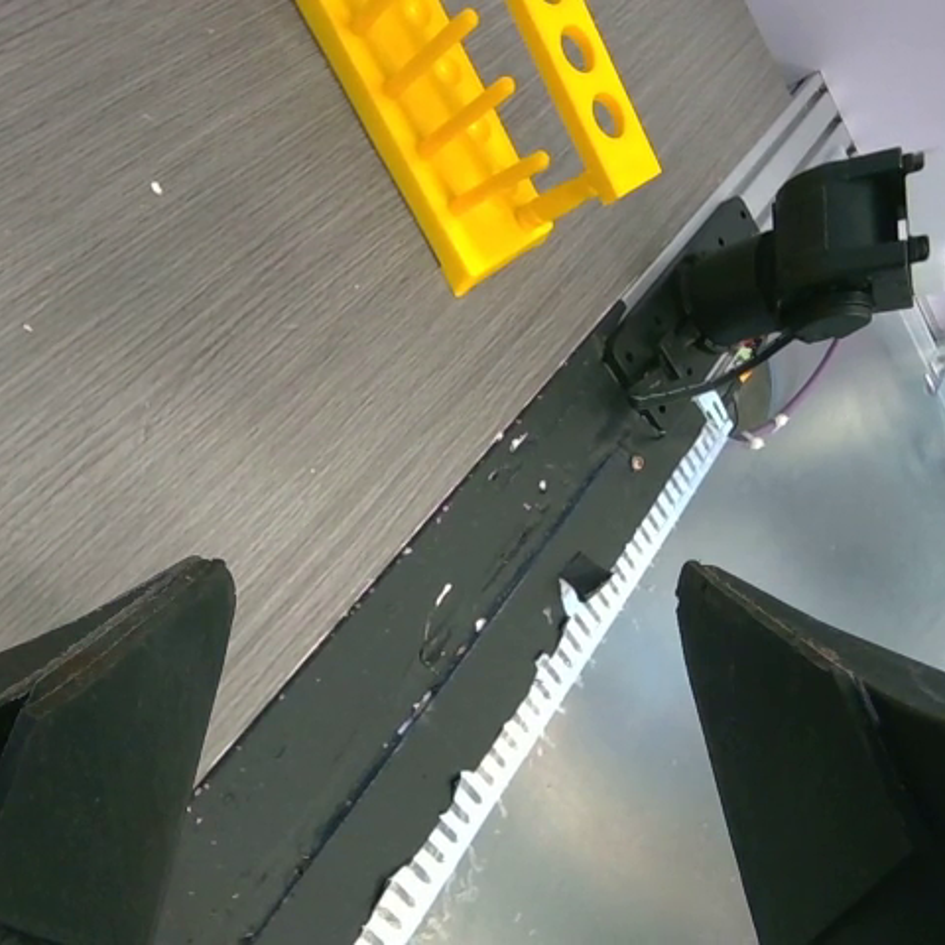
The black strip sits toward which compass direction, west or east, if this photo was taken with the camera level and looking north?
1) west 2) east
1)

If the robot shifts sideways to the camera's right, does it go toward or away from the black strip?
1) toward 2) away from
2)

